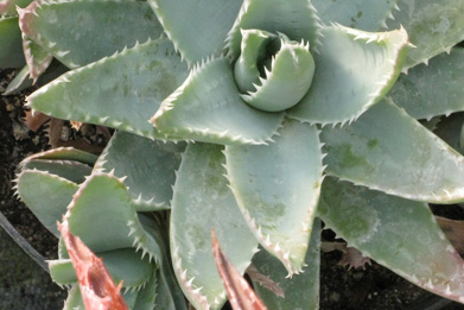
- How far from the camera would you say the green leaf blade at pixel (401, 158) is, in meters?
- ~0.520 meters
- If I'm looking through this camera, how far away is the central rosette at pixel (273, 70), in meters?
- ~0.489 meters
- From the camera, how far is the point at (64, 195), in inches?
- ~20.8 inches
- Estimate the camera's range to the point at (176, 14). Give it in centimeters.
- ~51.1 centimeters
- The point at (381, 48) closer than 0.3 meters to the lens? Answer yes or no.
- no
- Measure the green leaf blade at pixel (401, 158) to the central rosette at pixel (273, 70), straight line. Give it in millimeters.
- ~75 millimeters
